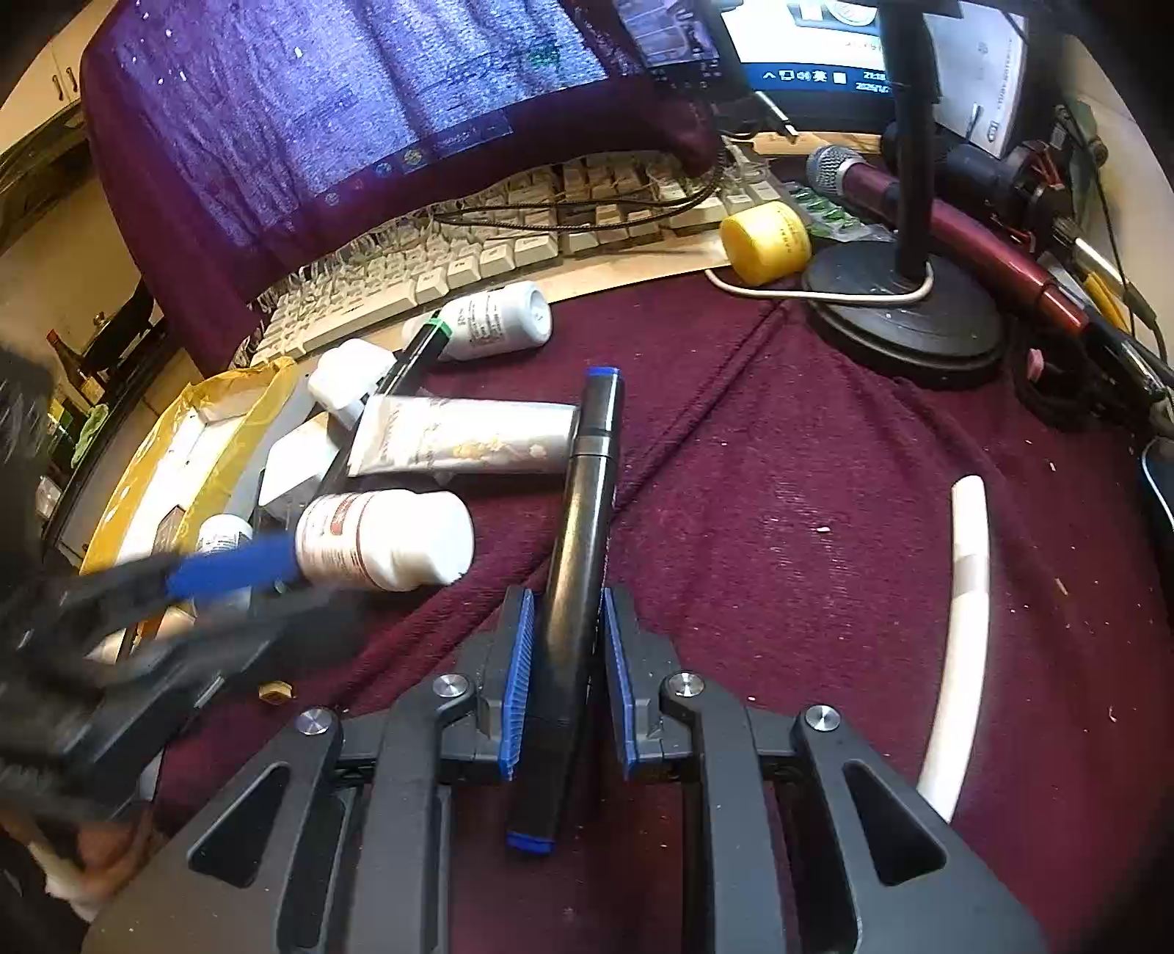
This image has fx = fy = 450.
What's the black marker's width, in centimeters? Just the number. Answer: 1.5
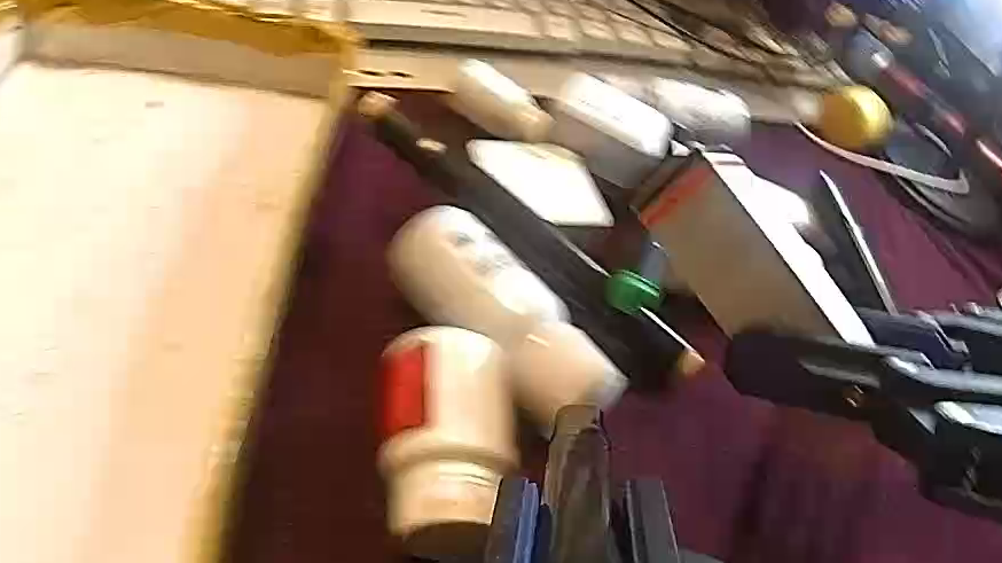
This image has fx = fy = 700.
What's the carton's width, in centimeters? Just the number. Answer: 3.2
